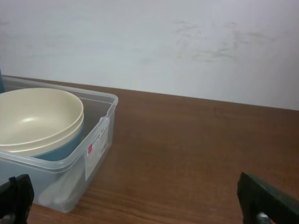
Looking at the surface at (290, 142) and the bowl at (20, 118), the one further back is the surface at (290, 142).
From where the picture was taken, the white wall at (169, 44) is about 22.5 inches away.
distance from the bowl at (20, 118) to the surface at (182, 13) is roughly 17.9 inches
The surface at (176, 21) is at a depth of 21.3 inches.
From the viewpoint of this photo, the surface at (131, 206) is 11.0 inches away.
